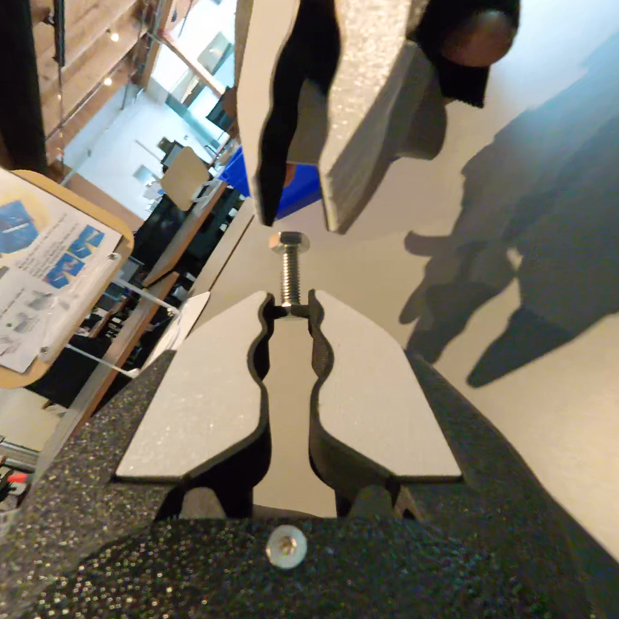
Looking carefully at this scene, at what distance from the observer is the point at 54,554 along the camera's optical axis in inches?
1.87

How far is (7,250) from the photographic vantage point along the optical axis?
51.8 centimetres

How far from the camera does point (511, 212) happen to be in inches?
7.48

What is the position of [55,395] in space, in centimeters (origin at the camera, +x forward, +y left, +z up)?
(227.6, 188.5, -64.8)

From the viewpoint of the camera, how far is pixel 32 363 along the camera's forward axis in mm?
500

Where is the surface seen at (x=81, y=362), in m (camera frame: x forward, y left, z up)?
(2.459, 1.810, -0.433)

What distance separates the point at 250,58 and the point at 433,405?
0.147 meters

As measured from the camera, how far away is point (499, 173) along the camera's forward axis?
215 mm

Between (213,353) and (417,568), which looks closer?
(417,568)

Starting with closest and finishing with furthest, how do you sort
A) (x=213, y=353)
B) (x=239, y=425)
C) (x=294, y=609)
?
(x=294, y=609)
(x=239, y=425)
(x=213, y=353)

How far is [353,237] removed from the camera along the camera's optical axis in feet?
1.012

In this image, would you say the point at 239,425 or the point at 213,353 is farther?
the point at 213,353

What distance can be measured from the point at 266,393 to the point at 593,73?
26.4cm

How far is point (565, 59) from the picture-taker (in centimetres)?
23.2

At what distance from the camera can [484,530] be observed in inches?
2.22

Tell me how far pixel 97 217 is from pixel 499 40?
0.661 meters

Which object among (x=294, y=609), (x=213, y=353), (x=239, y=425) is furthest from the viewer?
(x=213, y=353)

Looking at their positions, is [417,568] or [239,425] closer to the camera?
[417,568]

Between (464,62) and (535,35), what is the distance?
0.241m

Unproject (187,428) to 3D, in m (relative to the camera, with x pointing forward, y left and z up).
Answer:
(0.070, 0.028, -0.027)

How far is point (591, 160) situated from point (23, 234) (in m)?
0.720

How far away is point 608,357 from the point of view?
0.120 metres

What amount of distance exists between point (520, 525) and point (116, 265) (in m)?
0.672
